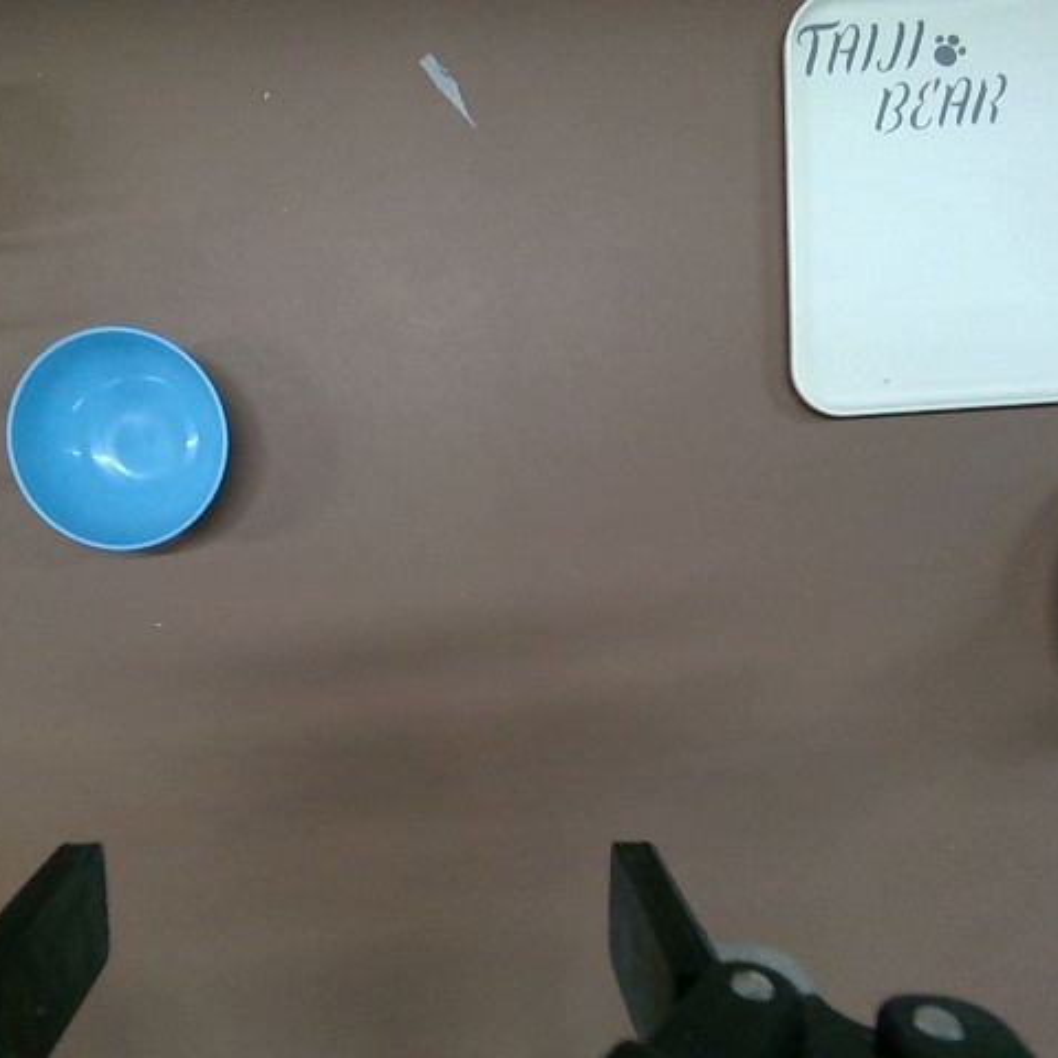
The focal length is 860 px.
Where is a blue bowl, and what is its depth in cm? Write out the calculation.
Pixel: (115, 424)
Edge pixels: (38, 358), (196, 517)
Apparent span = √((196 - 38)² + (517 - 358)²) = 224 px
Real span ≈ 13.4 cm
Distance from the camera = focal length × real span / apparent span = 860 × 13.4 / 224 = 51.4 cm
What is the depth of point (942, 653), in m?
0.57
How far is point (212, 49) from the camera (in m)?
0.54
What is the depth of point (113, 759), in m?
0.58
